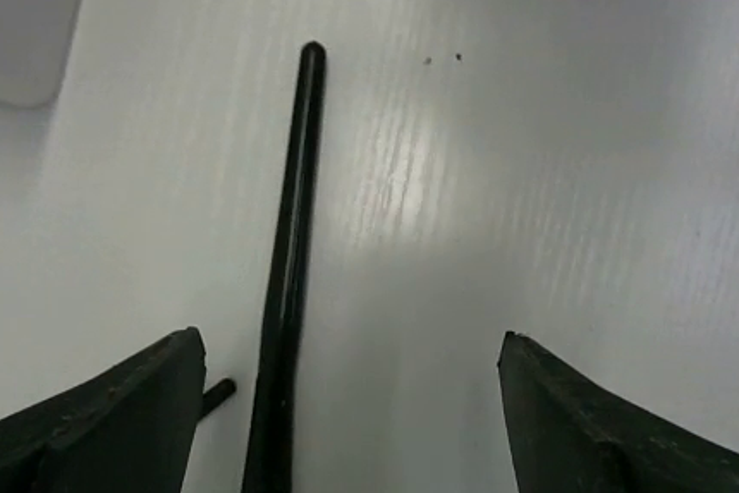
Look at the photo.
**I need the approach-axis distance from the fingertips to the thin brush at 284,263. (in cm) Number only.**
4.8

**Exercise: find the lateral displacement from the fingertips to the thin brush at 284,263. (in cm) Number only. Count right as positive.**
-2.2

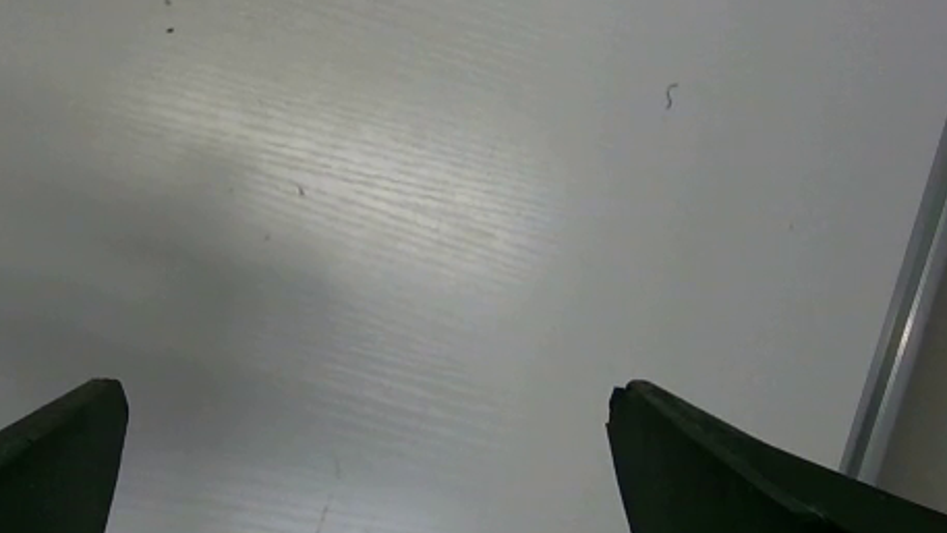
**I need the approach-axis distance from the fingertips to the metal rail at 945,183. (in cm) Number only.**
17.3

**Exercise: find the lateral displacement from the fingertips to the metal rail at 945,183. (in cm) Number only. Use signs: + is right.**
24.7

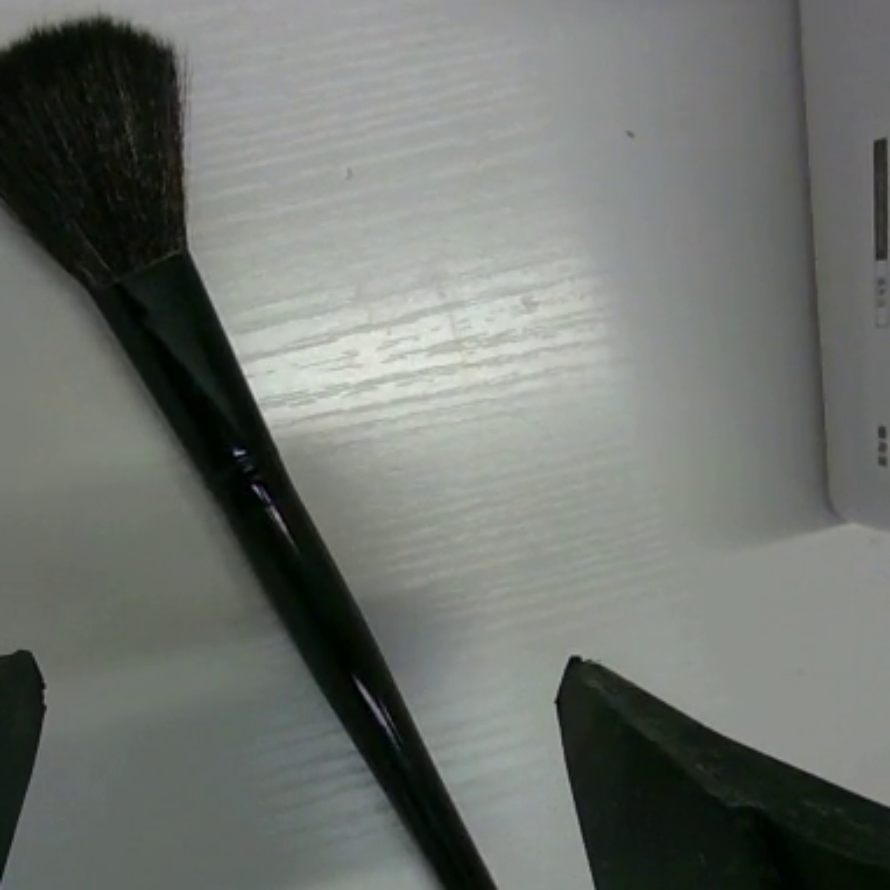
**I need the approach-axis distance from the fingertips to the black makeup brush at 252,455. (in cm) Number only.**
3.8

**Exercise: find the lateral displacement from the fingertips to the black makeup brush at 252,455. (in cm) Number only. Use signs: + is right.**
-0.8

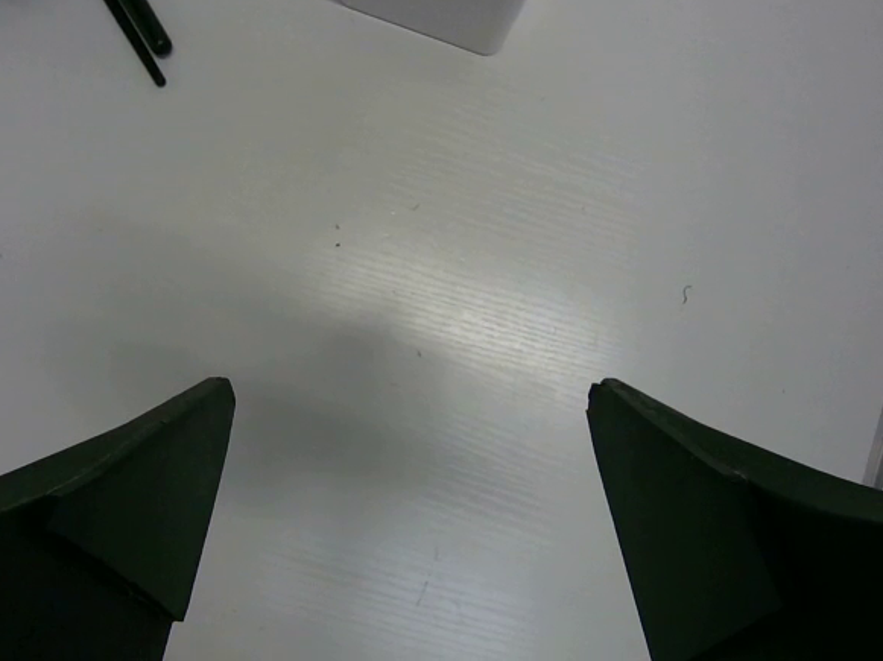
**I need the approach-axis distance from the fingertips to the box at 424,0. (in cm) Number only.**
21.1

**Exercise: find the lateral displacement from the fingertips to the box at 424,0. (in cm) Number only. Use signs: + is right.**
0.7

